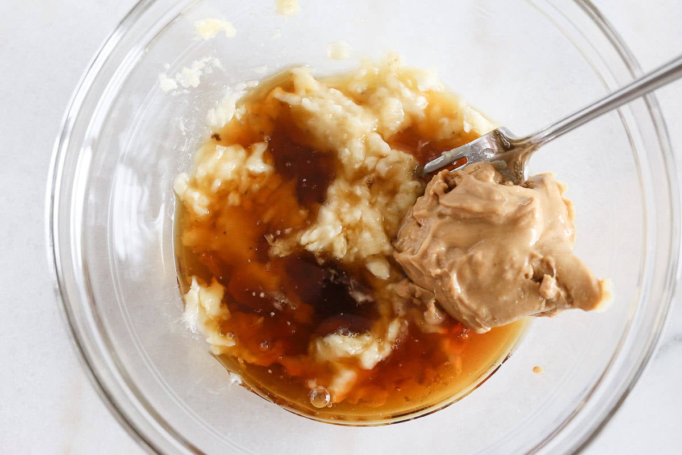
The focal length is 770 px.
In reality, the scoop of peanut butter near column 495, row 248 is 6.4 cm wide.
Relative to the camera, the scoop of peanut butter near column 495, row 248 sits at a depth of 29.6 cm.
